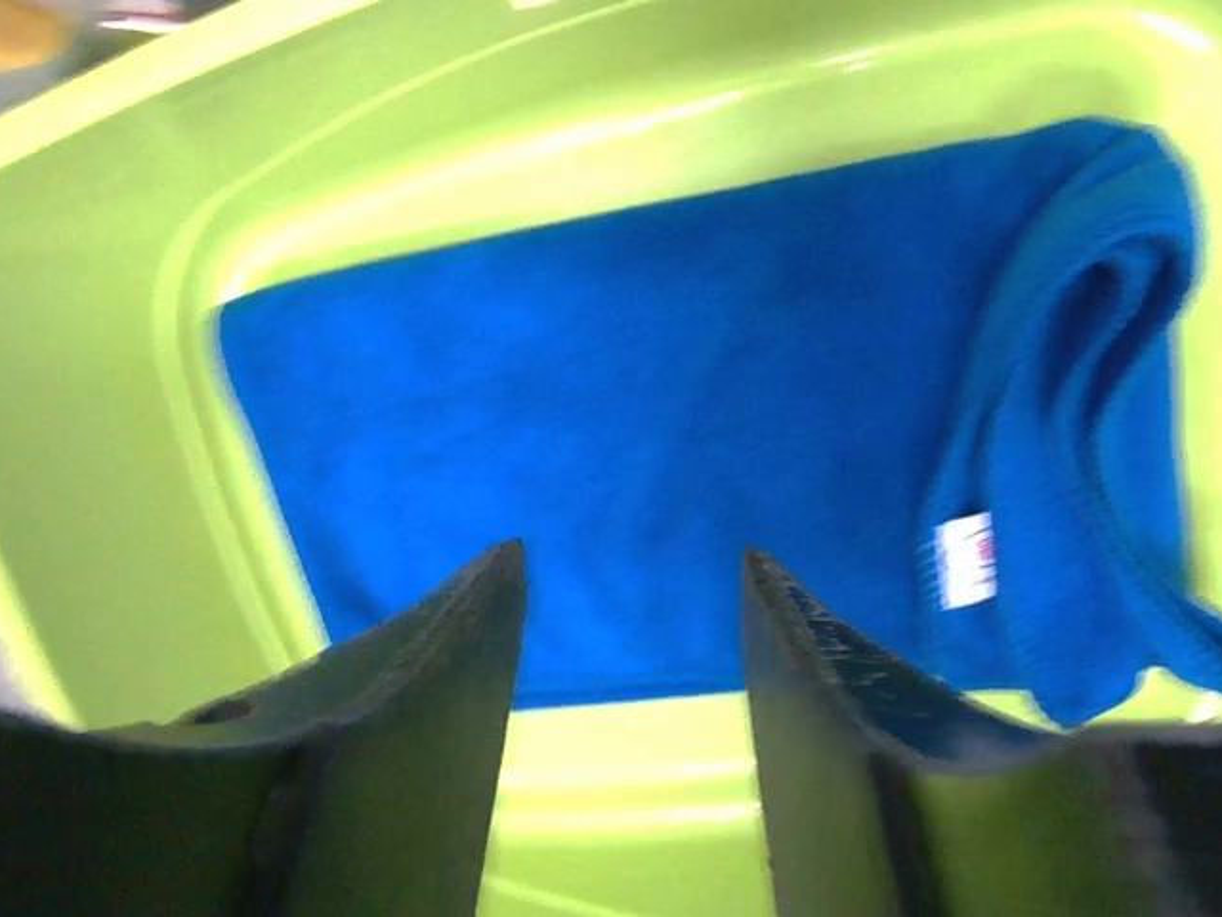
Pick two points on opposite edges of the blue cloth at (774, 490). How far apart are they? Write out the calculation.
Actual span ≈ 25.5 cm
Opposite edges: (311, 583), (1170, 412)
Span in the image = sqrt((1170 - 311)^2 + (583 - 412)^2) = 876 px
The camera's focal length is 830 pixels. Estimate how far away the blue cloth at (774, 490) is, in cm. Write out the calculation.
Distance = focal length * actual span / span in the image = 830 * 25.5 / 876 = 24.2 cm
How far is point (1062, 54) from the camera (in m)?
0.198
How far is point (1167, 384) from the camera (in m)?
0.208
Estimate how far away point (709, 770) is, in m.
0.285
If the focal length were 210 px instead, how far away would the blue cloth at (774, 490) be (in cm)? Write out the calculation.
Distance = focal length * actual span / span in the image = 210 * 25.5 / 876 = 6.1 cm
